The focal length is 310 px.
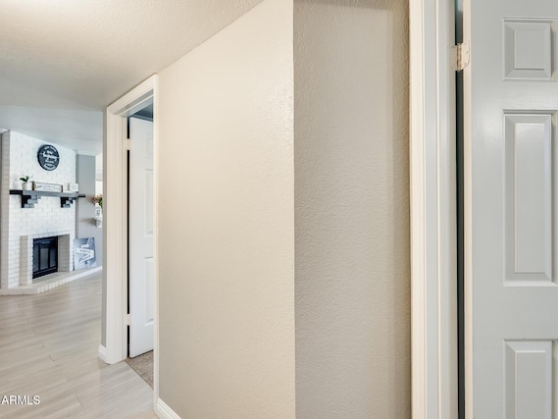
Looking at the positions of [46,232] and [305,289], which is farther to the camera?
[46,232]

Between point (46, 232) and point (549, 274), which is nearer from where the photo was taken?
point (549, 274)

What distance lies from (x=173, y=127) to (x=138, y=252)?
4.60 feet

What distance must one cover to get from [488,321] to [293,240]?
2.19 ft

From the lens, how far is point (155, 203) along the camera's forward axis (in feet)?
6.69

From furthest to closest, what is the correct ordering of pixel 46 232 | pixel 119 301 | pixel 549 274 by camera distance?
pixel 46 232, pixel 119 301, pixel 549 274

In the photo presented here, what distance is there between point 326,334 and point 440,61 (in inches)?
39.6

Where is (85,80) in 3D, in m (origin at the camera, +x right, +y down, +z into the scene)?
(-1.34, -0.89, 2.18)

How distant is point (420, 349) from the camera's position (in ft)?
3.42

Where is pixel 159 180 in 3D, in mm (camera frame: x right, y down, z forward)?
(-769, -189, 2010)

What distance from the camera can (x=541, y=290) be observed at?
96 centimetres

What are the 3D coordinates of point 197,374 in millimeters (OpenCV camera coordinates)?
(-428, 866, 1639)

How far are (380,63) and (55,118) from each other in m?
4.51

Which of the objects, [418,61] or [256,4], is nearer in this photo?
[418,61]

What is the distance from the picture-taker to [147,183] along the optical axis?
2.89m

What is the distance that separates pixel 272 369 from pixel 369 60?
1204mm

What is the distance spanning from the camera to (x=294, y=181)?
3.59ft

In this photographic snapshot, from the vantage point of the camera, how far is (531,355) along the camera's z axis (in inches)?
37.7

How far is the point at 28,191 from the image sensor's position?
193 inches

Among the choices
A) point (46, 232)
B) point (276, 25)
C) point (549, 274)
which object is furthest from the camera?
point (46, 232)

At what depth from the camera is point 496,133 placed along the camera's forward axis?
0.97 meters

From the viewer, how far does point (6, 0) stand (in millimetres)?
1324

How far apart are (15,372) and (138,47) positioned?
2687 millimetres
